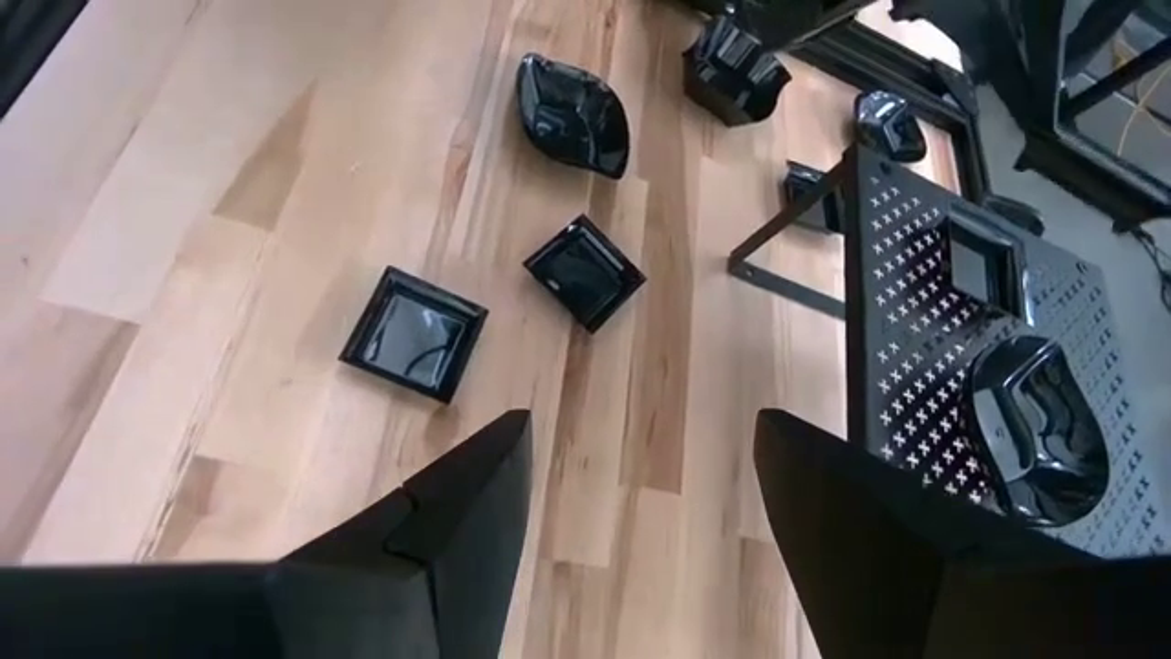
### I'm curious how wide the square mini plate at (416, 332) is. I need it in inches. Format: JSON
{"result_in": 2.4}

